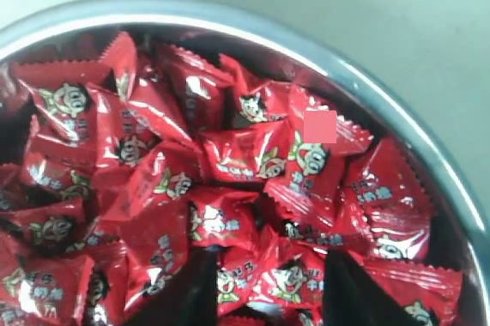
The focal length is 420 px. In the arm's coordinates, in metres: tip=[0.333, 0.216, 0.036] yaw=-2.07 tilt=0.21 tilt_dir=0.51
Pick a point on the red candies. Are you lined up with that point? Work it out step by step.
Red candies: pixel (215, 163)
Spot straight below the gripper: (284, 238)
Error right in the picture ~ -0.028 m
Error up in the picture ~ 0.024 m
Picture right, in the arm's axes = (cos(yaw), sin(yaw)) = (cos(-2.07), sin(-2.07)) = (-0.479, -0.878)
Picture up, in the arm's axes = (-sin(yaw), cos(yaw)) = (0.878, -0.479)
Move = error right * picture right + error up * picture up = -0.028 * (-0.479, -0.878) + 0.024 * (0.878, -0.479) = (0.034, 0.013) m
Target = tip + move = (0.333, 0.216) + (0.034, 0.013) = (0.367, 0.229) m
Length of the move = sqrt(0.034**2 + 0.013**2) = 0.036 m
Lined up (within 0.02 m)? 0.036 >= 0.02, so no
